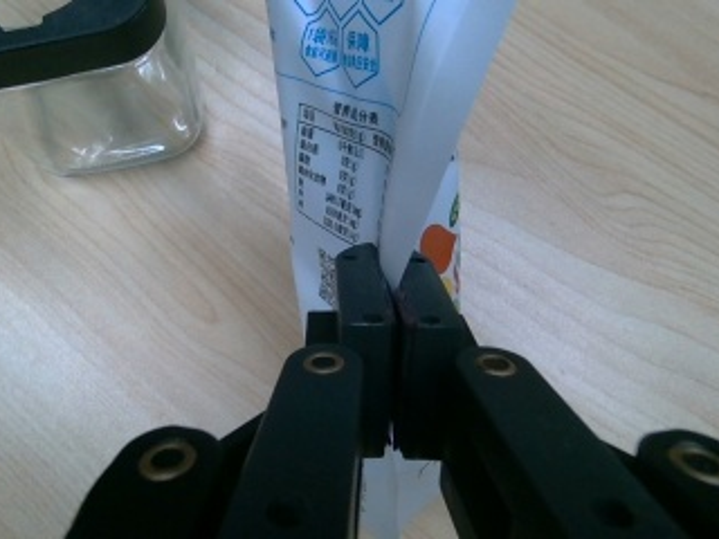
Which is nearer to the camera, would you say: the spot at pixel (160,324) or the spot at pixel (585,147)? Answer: the spot at pixel (160,324)
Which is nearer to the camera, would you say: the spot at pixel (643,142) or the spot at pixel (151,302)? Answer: the spot at pixel (151,302)
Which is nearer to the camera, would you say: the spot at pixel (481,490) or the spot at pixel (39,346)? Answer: the spot at pixel (481,490)
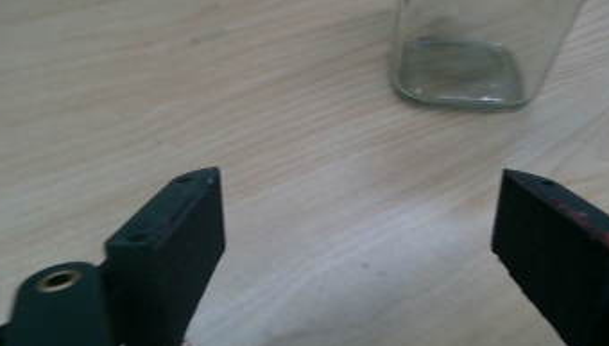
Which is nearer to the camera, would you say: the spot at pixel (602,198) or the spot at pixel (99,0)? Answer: the spot at pixel (602,198)
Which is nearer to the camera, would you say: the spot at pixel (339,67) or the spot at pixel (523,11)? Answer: the spot at pixel (523,11)
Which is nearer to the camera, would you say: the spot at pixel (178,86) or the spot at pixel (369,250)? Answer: the spot at pixel (369,250)
